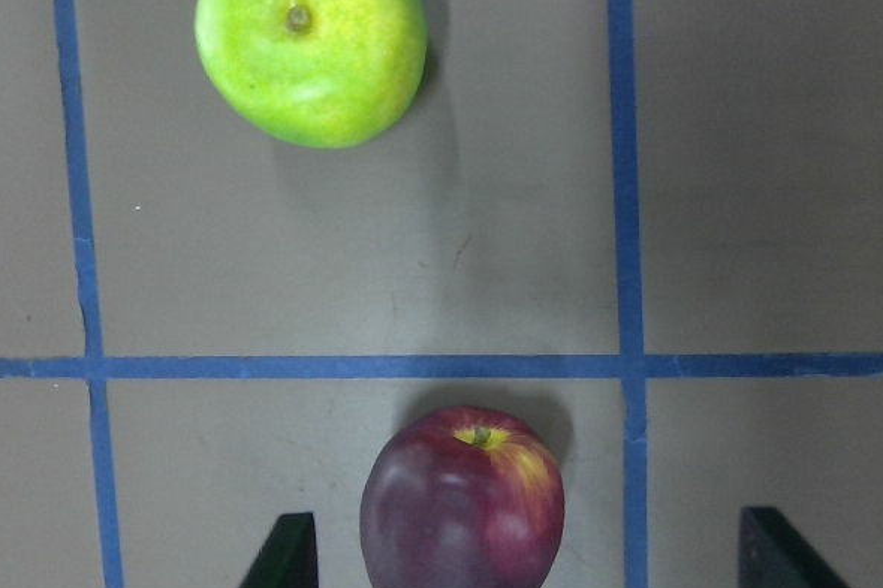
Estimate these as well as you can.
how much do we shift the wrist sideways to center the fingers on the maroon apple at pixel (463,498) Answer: left 15 millimeters
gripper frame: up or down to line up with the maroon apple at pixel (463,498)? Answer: down
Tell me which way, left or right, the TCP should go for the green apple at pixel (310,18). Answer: left
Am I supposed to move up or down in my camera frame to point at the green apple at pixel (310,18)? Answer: up
